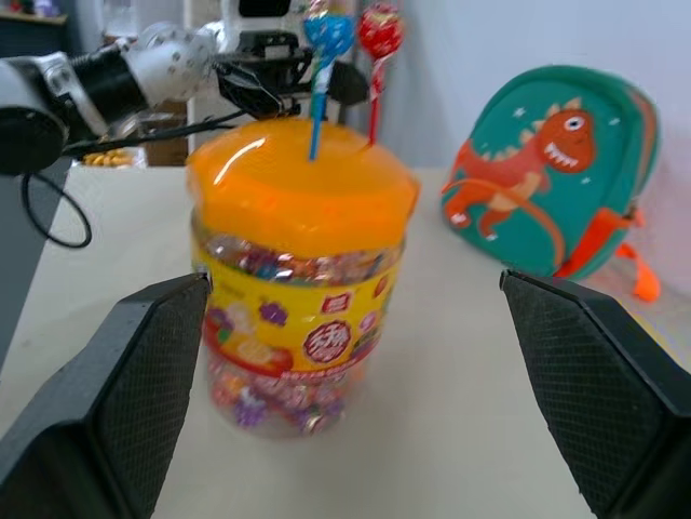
Prompt: Could you tell me how far apart the spot at (151,293) and the spot at (177,66) really are?
Response: 31.8 cm

Prompt: From where the camera is, is the spot at (151,293) the more distant one compared to the spot at (214,221)?
Response: no

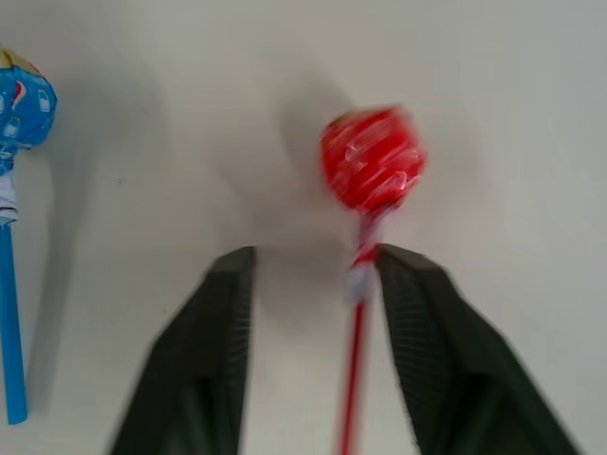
Prompt: Could you tell me how far apart the spot at (18,351) and the spot at (231,207) really are?
Response: 7.5 cm

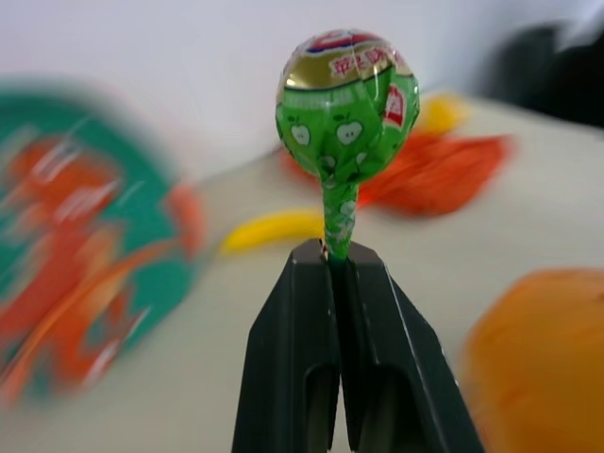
Prompt: Could you tell me how far apart the spot at (346,212) and the spot at (327,69) really are?
Response: 3.1 cm

